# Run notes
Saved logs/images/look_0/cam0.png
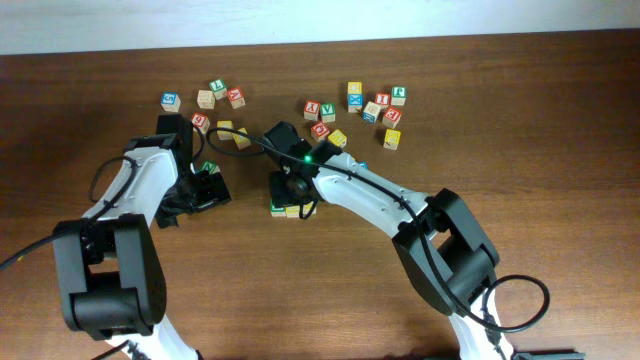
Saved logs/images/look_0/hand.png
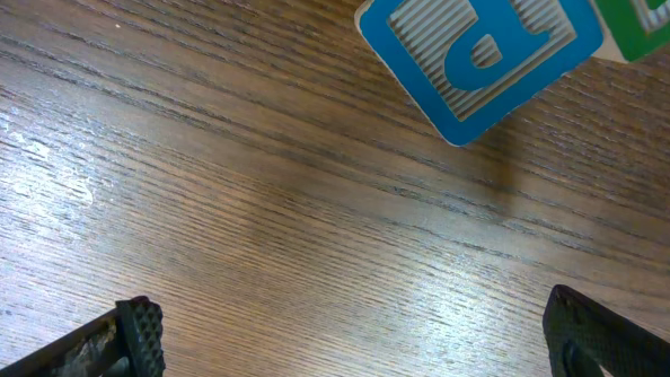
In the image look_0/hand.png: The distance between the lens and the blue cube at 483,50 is 6 cm.
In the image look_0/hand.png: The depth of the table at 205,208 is 11 cm.
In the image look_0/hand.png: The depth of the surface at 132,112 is 10 cm.
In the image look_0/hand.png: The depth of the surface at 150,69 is 9 cm.
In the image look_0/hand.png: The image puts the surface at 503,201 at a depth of 10 cm.
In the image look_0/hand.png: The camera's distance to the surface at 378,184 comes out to 10 cm.
